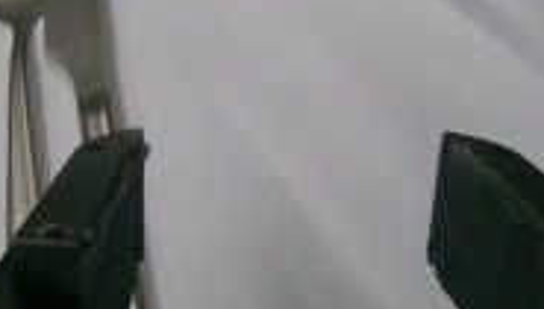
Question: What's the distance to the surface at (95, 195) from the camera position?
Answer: 3 inches

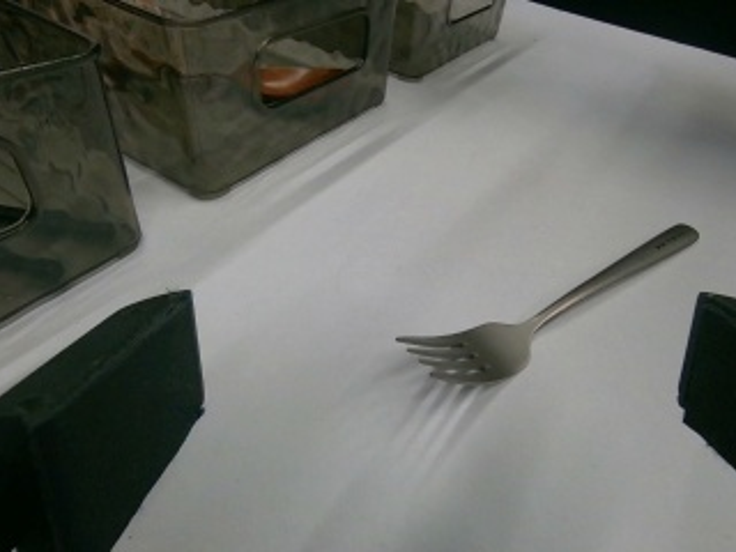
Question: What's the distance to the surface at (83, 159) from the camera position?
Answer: 7 inches

